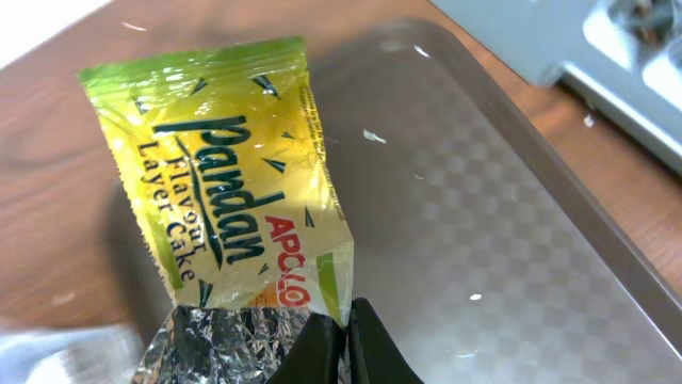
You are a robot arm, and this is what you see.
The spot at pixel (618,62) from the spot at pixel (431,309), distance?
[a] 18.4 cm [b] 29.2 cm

[a]

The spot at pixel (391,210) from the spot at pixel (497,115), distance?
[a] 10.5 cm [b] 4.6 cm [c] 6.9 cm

[a]

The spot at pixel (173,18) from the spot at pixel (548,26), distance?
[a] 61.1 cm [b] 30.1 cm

[b]

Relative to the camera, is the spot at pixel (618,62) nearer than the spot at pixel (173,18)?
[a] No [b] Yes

[b]

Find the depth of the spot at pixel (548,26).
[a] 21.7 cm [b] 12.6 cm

[a]

